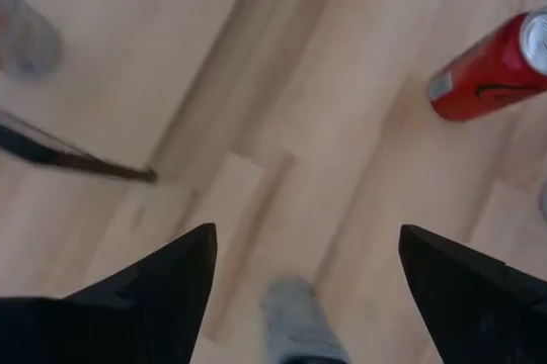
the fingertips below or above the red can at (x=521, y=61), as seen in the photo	below
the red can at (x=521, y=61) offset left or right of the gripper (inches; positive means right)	6
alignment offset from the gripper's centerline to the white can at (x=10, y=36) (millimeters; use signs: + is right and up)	(-205, 76)
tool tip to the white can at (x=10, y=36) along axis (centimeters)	15
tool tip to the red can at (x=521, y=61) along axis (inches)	6
